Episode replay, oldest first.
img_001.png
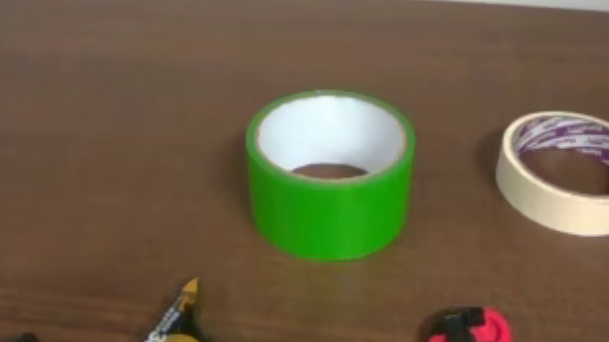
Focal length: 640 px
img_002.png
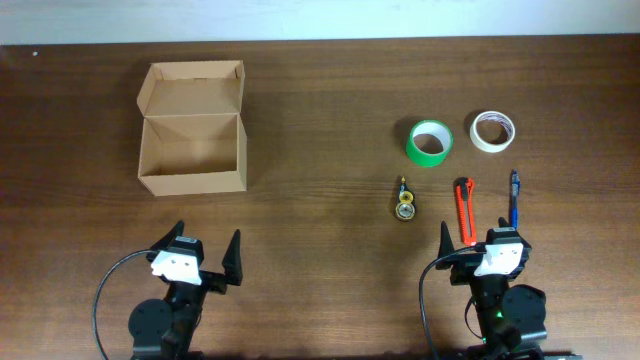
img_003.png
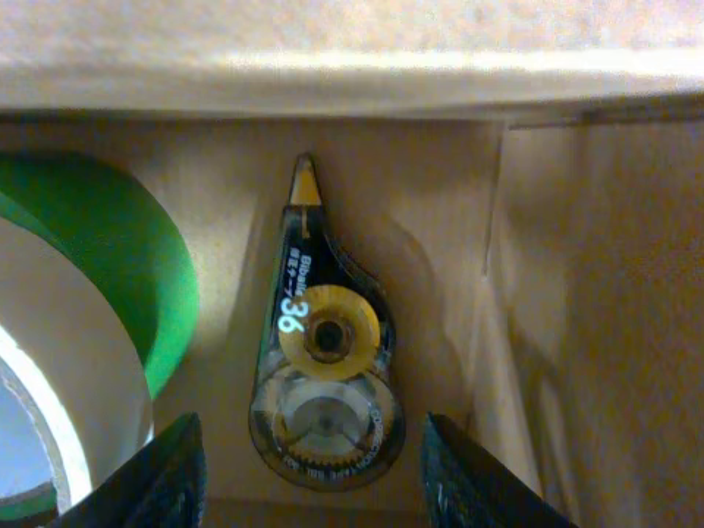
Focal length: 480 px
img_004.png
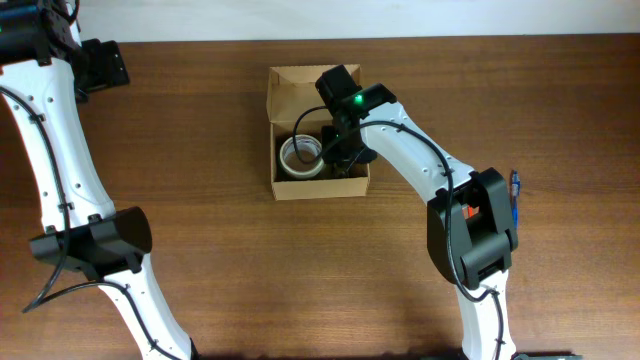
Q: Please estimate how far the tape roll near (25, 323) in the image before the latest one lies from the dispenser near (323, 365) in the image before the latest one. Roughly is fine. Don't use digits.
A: three inches
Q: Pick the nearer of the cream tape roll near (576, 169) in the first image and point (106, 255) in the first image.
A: point (106, 255) in the first image
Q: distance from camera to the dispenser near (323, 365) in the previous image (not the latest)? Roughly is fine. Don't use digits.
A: six inches
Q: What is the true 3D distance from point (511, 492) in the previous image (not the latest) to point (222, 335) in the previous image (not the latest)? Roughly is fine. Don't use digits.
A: four inches
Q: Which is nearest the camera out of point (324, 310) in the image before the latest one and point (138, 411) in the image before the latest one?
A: point (138, 411) in the image before the latest one
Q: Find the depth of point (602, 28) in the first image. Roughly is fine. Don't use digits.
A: twenty-two inches
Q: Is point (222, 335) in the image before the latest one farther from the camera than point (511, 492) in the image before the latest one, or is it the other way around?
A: point (222, 335) in the image before the latest one
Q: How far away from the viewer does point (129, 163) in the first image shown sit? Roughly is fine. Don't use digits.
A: sixteen inches
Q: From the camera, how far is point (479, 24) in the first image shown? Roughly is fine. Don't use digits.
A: twenty-two inches
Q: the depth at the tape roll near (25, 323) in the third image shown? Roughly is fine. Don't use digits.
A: three inches
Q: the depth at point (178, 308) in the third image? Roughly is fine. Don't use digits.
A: five inches
